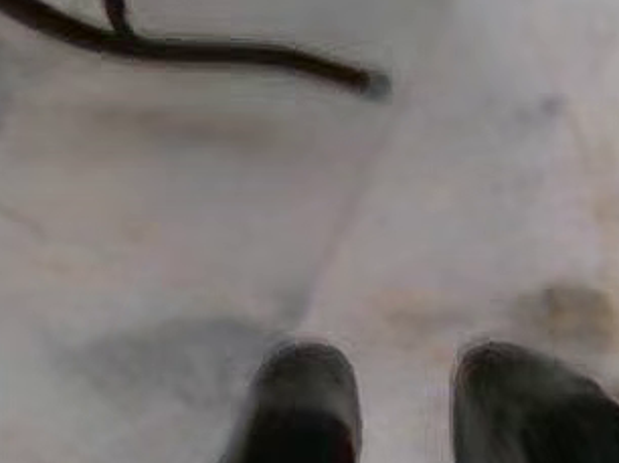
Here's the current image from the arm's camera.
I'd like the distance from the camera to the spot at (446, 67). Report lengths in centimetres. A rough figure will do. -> 78
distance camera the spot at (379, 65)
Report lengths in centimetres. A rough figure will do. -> 79
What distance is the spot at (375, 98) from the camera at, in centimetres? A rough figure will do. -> 77
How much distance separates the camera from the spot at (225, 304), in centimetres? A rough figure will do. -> 70
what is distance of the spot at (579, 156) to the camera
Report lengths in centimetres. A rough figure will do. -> 73
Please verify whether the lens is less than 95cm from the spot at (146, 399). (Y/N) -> Y
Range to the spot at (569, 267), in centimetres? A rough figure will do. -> 70
